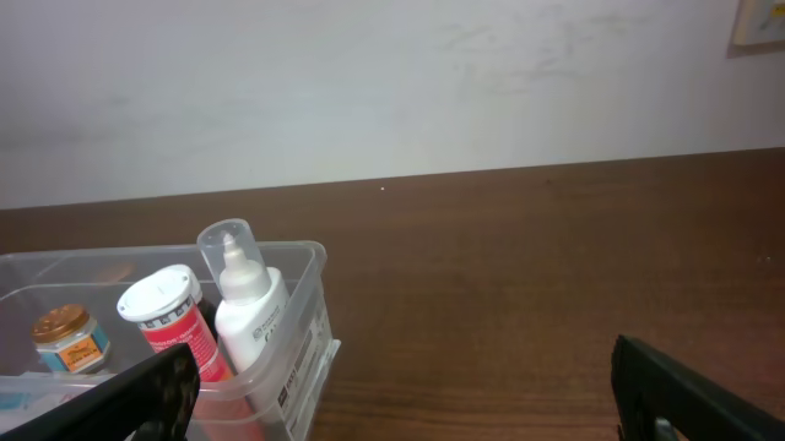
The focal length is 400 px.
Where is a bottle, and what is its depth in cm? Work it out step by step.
Pixel: (252, 283)
Edge pixels: (223, 300), (282, 278)
Apparent size = √((282 - 223)² + (300 - 278)²) = 63 px
Physical size ≈ 4.0 cm
Distance = focal length · physical size / apparent size = 400 · 4.0 / 63 = 25.4 cm
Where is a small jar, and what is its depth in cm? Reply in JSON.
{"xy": [69, 337], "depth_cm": 33.4}
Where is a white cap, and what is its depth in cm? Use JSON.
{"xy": [156, 294], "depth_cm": 19.8}
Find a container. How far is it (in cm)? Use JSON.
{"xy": [86, 277], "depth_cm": 34.6}
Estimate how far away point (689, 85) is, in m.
0.535
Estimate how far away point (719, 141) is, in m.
0.564
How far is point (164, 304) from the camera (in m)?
0.191
